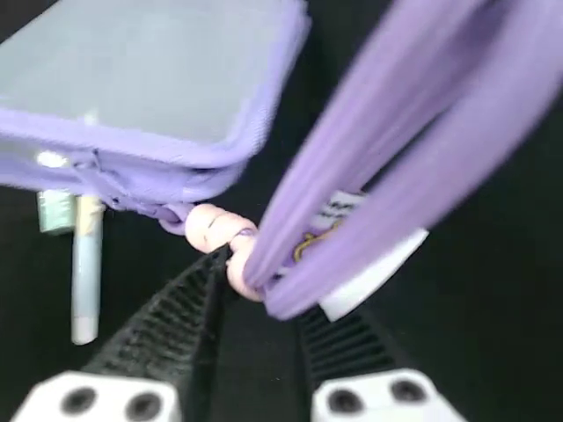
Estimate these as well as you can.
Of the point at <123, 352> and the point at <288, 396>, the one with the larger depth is the point at <288, 396>.
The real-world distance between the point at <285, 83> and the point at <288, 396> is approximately 20 cm.
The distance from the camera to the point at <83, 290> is 24 cm.
